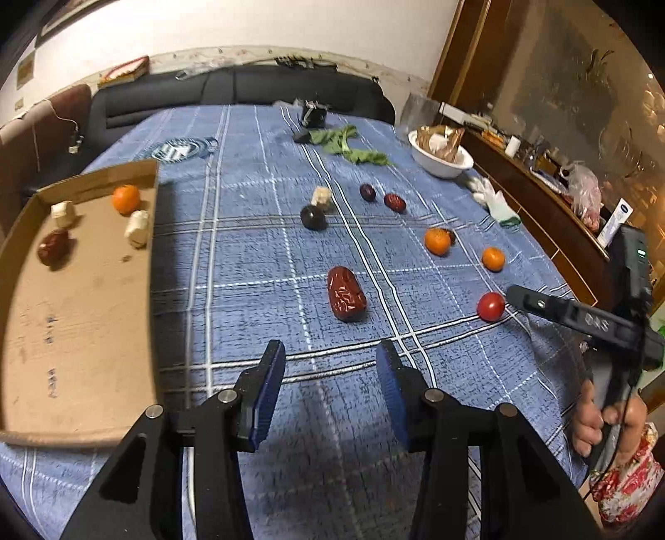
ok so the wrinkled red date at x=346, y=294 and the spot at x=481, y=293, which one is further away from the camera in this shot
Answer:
I'd go with the spot at x=481, y=293.
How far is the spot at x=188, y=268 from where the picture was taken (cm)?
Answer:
19.2 cm.
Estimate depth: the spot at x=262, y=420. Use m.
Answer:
The depth is 0.073 m.
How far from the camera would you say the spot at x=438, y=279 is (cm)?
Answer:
Somewhere near 25.3 cm.
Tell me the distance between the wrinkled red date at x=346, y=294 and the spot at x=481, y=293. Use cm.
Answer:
Looks like 17.4 cm.
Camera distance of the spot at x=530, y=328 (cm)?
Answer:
Approximately 22.4 cm.
